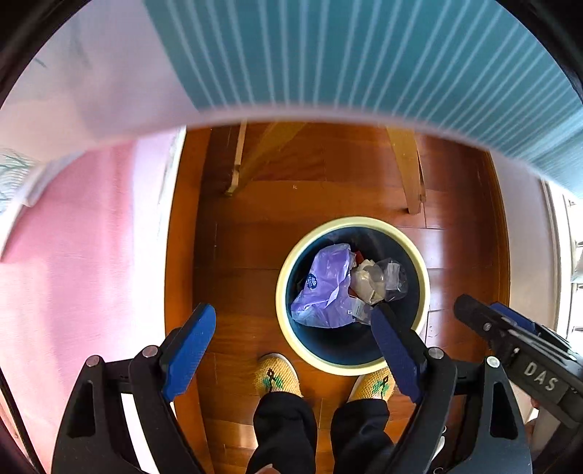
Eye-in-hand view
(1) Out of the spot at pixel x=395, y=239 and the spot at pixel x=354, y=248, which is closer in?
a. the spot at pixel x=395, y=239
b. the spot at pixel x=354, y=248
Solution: a
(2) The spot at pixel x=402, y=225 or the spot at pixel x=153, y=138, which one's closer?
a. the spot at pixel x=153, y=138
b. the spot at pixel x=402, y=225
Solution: a
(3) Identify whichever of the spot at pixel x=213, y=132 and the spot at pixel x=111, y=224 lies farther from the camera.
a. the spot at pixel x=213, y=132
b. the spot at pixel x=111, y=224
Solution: a
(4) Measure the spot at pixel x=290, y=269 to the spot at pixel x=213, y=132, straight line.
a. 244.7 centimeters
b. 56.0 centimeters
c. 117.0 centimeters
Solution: b
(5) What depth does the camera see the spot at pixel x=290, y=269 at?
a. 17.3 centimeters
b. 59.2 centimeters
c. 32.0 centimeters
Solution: c
